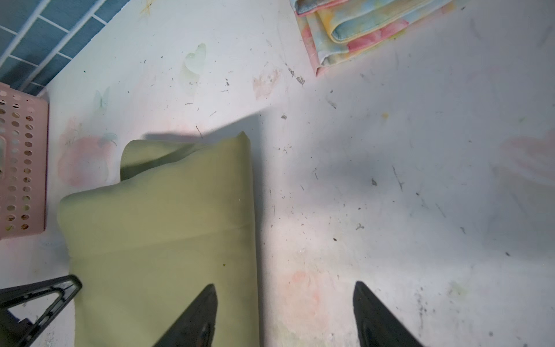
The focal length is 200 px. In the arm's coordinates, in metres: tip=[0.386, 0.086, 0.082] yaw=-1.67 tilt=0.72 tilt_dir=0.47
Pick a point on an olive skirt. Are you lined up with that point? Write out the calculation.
Olive skirt: at (165, 225)
Where the gripper would land if it went straight down: (316, 258)
Gap right in the image ≈ -0.112 m
Gap up in the image ≈ 0.024 m
Image right, in the arm's axes = (cos(yaw), sin(yaw)) = (cos(-1.67), sin(-1.67)) = (-0.099, -0.995)
Image up, in the arm's axes = (-sin(yaw), cos(yaw)) = (0.995, -0.099)
Move = gap right × image right + gap up × image up = -0.112 × (-0.099, -0.995) + 0.024 × (0.995, -0.099) = (0.035, 0.109) m
New position = tip + move = (0.386, 0.086) + (0.035, 0.109) = (0.421, 0.195) m
Distance to move = √(0.035² + 0.109²) = 0.114 m
Lined up (within 0.02 m)? 0.114 ≥ 0.02, so no
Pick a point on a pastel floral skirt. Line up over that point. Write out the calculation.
Pastel floral skirt: at (360, 27)
Where the gripper would land if it went straight down: (316, 258)
Gap right in the image ≈ 0.041 m
Gap up in the image ≈ 0.156 m
Image right, in the arm's axes = (cos(yaw), sin(yaw)) = (cos(-1.67), sin(-1.67)) = (-0.099, -0.995)
Image up, in the arm's axes = (-sin(yaw), cos(yaw)) = (0.995, -0.099)
Move = gap right × image right + gap up × image up = 0.041 × (-0.099, -0.995) + 0.156 × (0.995, -0.099) = (0.151, -0.056) m
New position = tip + move = (0.386, 0.086) + (0.151, -0.056) = (0.537, 0.030) m
Distance to move = √(0.151² + (-0.056)²) = 0.161 m
Already lined up (within 0.02 m)? 0.161 ≥ 0.02, so no
